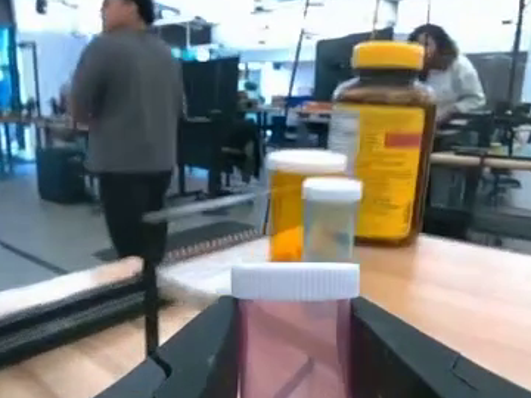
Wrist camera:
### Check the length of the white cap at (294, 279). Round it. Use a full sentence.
The actual length of the white cap at (294, 279) is close to 3 centimeters.

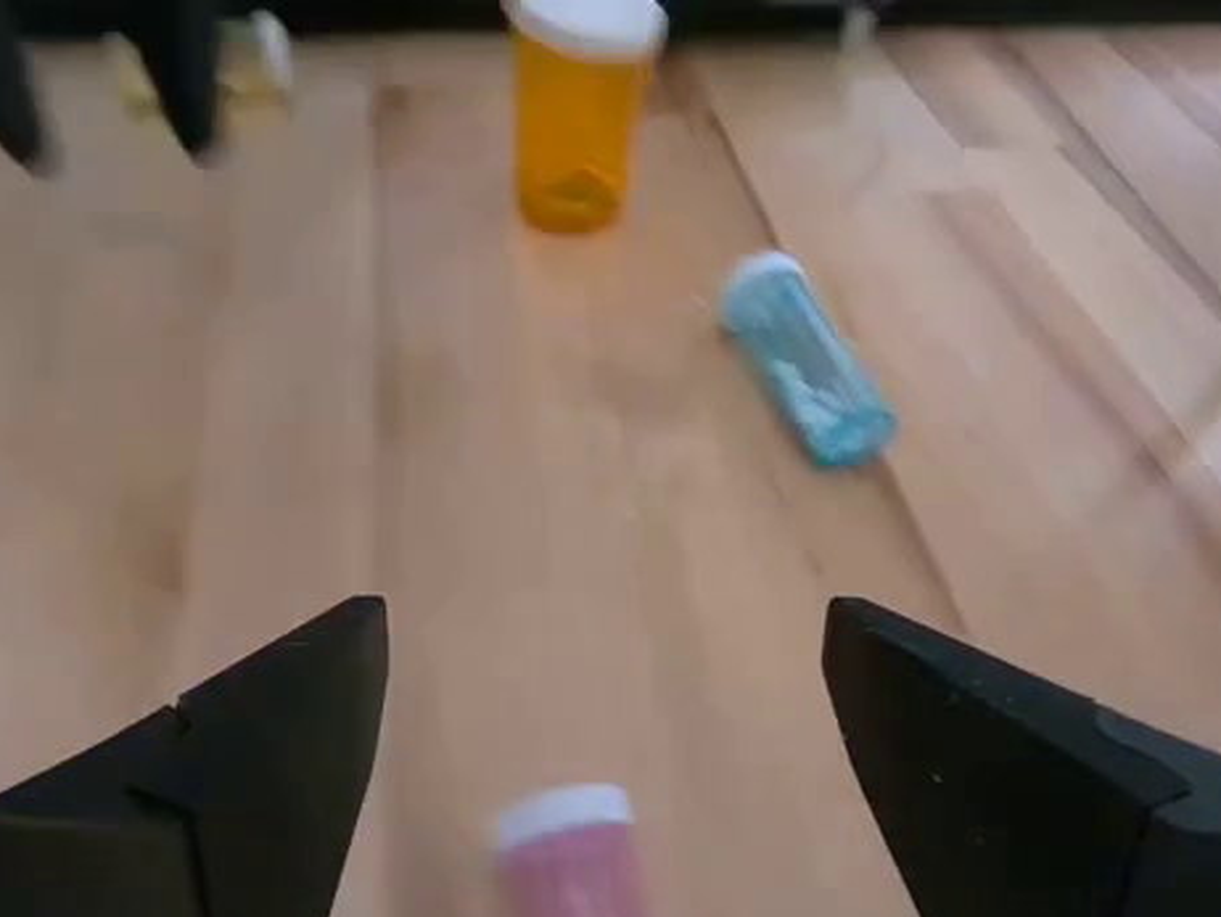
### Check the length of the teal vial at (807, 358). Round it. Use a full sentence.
The actual length of the teal vial at (807, 358) is close to 7 centimeters.

